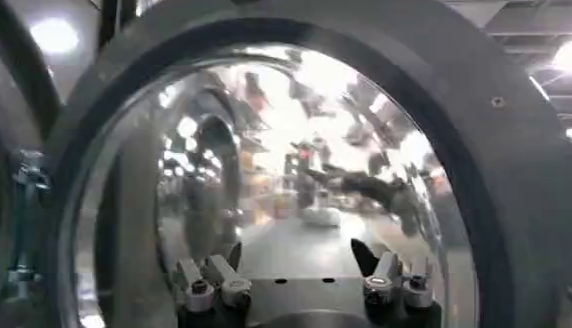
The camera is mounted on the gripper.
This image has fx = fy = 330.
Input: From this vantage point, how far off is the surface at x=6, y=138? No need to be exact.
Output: I'd estimate 14 inches.
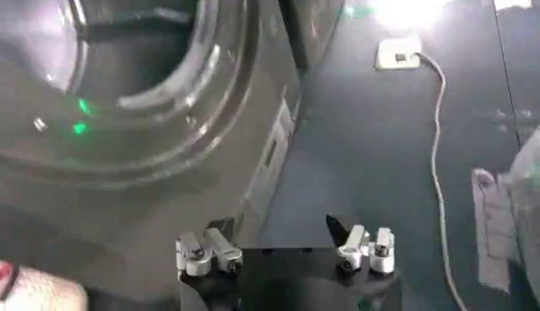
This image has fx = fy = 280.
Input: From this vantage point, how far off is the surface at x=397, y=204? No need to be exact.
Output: I'd estimate 21 inches.
